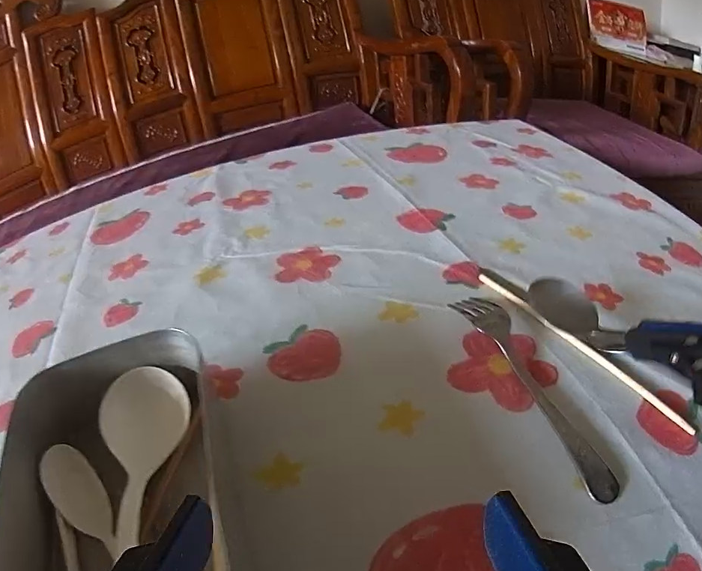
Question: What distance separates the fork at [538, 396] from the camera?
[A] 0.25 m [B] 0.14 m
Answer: A

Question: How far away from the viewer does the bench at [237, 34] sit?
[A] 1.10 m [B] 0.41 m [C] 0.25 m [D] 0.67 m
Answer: A

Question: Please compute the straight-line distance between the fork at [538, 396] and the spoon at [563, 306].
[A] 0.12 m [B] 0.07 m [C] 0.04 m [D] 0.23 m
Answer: B

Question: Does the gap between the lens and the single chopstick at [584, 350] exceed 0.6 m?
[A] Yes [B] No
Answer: B

